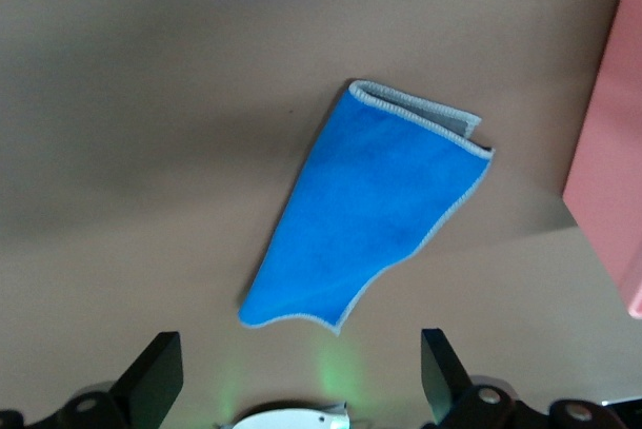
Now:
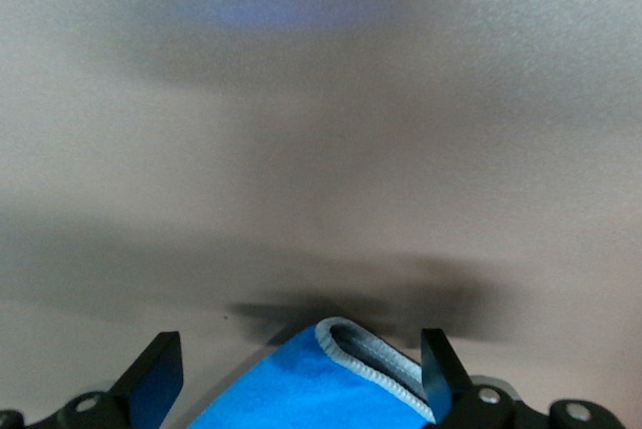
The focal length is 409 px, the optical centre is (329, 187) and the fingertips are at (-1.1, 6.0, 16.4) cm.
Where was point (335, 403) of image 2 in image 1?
[374, 140]
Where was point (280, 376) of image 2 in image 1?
[337, 128]
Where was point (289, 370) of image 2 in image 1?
[342, 121]
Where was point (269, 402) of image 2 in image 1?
[336, 149]
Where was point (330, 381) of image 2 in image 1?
[367, 118]
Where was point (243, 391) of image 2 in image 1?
[318, 151]
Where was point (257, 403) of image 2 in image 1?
[328, 153]
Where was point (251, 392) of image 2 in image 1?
[322, 149]
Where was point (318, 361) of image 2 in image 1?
[356, 108]
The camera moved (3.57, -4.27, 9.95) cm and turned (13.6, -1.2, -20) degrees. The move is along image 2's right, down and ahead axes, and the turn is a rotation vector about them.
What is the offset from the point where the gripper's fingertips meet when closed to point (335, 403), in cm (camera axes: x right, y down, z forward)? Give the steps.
In image 1: (374, 140)
Lens distortion: small
Corrected for the turn = (374, 140) rotated by (-13.6, 1.2, 20) degrees = (379, 256)
Parallax in y = 256 - 403 = -147 px
Pixels from centre = 256 - 187 = 69 px
Depth = (focal length · move down - pixels from centre · move ahead) / parallax = (409 · (-4.27) - 69 · 9.95) / (-147) = (-1746.43 - 686.55) / (-147) = -2432.98 / (-147) = 16.6 cm
Right of the camera = (x - centre x) · depth / focal length = (335 - 329) · 16.6 / 409 = 0.2 cm
Down from the camera = (y - centre y) · depth / focal length = (403 - 187) · 16.6 / 409 = 8.8 cm
From the fingertips = (right, down, depth) - fingertips = (0.2, 8.8, 16.6) - (-1.1, 6.0, 16.4) = (1.3, 2.8, 0.2) cm
Between the fingers? no
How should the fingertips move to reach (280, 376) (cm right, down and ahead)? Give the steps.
In image 1: (337, 128)
Lens distortion: small
Corrected for the turn = (337, 128) rotated by (-13.6, 1.2, 20) degrees = (348, 231)
Parallax in y = 231 - 376 = -145 px
Pixels from centre = 231 - 187 = 44 px
Depth = (focal length · move down - pixels from centre · move ahead) / parallax = (409 · (-4.27) - 44 · 9.95) / (-145) = (-1746.43 - 437.8) / (-145) = -2184.23 / (-145) = 15.1 cm
Right of the camera = (x - centre x) · depth / focal length = (280 - 329) · 15.1 / 409 = -1.8 cm
Down from the camera = (y - centre y) · depth / focal length = (376 - 187) · 15.1 / 409 = 7.0 cm
From the fingertips = (right, down, depth) - fingertips = (-1.8, 7.0, 15.1) - (-1.1, 6.0, 16.4) = (-0.7, 1.0, -1.3) cm
Between the fingers? yes
